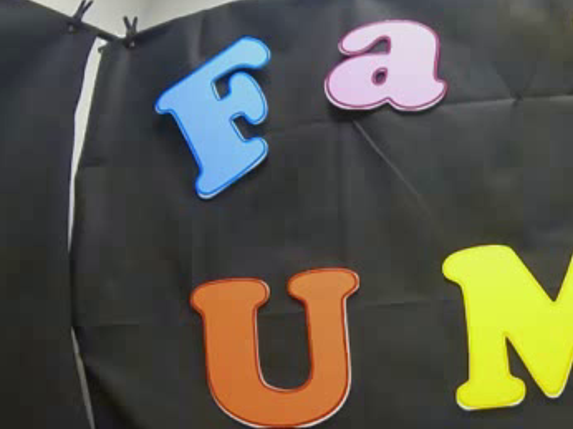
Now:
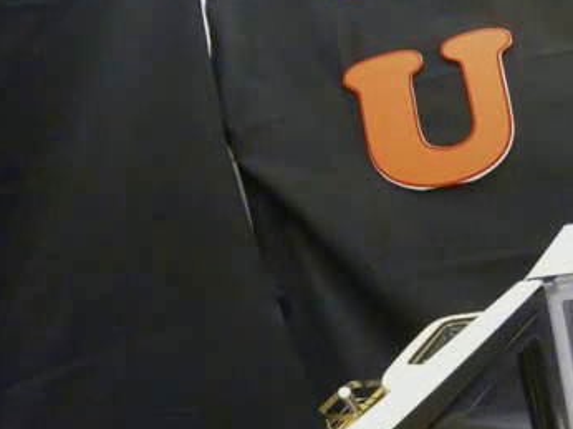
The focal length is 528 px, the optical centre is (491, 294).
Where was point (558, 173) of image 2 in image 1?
[392, 427]
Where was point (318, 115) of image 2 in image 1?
[164, 329]
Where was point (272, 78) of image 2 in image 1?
[126, 276]
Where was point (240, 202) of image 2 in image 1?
[83, 400]
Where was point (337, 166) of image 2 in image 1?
[177, 385]
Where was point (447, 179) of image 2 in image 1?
[283, 421]
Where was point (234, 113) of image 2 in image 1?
[87, 303]
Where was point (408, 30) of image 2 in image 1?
[259, 255]
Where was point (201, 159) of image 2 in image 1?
[49, 349]
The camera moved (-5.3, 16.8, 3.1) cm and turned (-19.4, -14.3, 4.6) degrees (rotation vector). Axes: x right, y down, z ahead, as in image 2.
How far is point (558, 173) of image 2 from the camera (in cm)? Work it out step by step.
Same point in image 1: (392, 427)
Lens distortion: too large to triangulate
Estimated depth ~ 79.4 cm
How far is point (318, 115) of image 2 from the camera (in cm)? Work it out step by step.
Same point in image 1: (164, 329)
Lens distortion: too large to triangulate
Estimated depth ~ 82.7 cm
